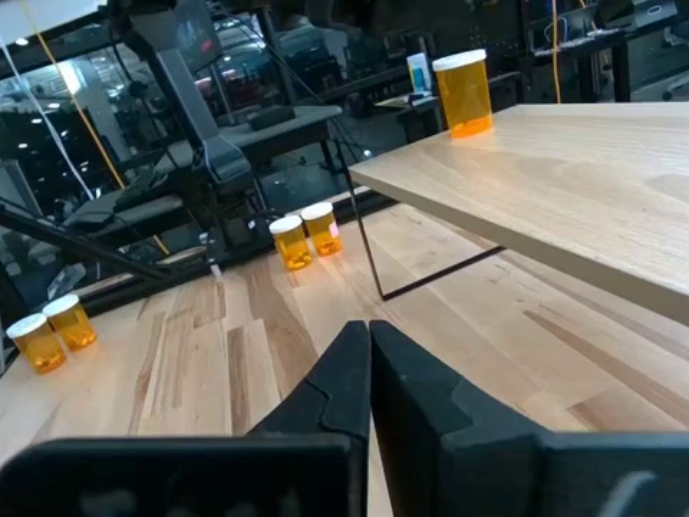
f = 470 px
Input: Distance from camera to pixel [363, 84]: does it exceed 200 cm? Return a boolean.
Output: true
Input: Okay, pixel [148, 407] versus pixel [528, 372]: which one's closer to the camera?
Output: pixel [528, 372]
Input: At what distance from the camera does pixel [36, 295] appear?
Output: 69.8 cm
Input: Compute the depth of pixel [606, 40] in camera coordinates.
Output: 264.6 cm
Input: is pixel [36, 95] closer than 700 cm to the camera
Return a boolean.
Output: true
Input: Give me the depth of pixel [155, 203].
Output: 112.2 cm
